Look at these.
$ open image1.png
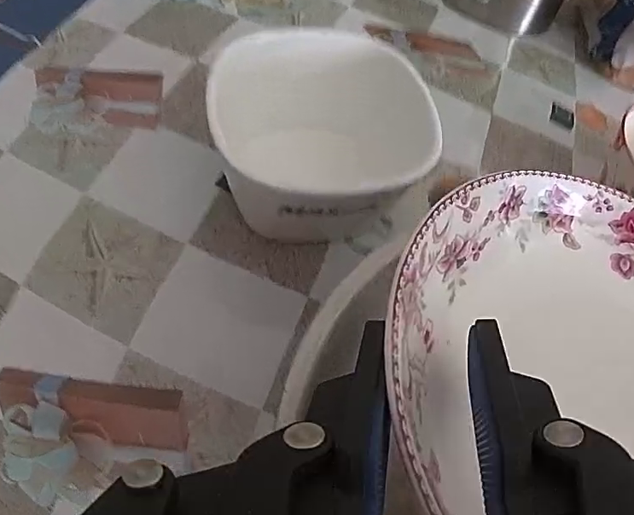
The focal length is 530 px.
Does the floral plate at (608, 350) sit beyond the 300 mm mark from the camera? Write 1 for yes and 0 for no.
0
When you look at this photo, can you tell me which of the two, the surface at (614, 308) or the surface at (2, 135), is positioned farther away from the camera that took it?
surface at (2, 135)
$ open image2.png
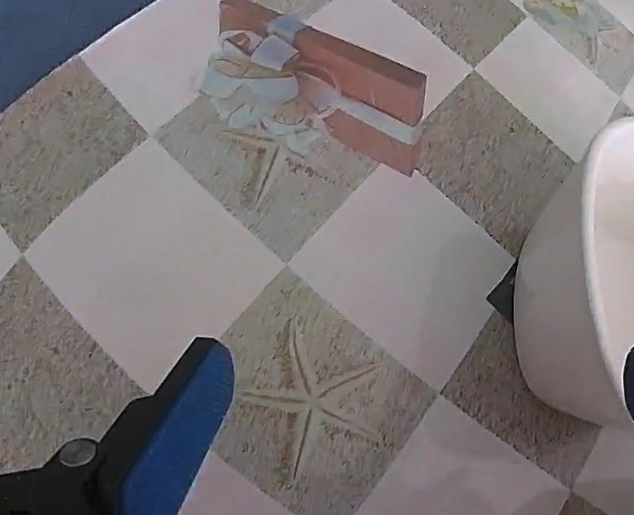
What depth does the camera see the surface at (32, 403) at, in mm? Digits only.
144
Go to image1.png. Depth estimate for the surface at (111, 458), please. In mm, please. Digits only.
202
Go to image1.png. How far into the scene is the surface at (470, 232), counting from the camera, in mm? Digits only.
153
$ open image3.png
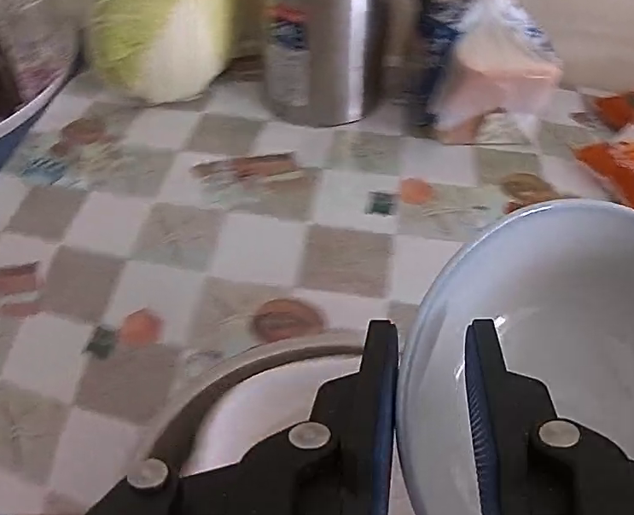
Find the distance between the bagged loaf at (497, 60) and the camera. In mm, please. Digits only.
393
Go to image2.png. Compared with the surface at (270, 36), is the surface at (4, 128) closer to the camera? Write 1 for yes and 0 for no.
1
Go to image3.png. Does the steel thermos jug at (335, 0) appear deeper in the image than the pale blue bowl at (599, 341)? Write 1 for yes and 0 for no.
1
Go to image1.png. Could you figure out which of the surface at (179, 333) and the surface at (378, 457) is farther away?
surface at (179, 333)
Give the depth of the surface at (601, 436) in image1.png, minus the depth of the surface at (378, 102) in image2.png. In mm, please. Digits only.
-128
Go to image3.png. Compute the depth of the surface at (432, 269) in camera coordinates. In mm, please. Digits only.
388
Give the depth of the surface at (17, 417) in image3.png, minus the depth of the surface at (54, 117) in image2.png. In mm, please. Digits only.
138
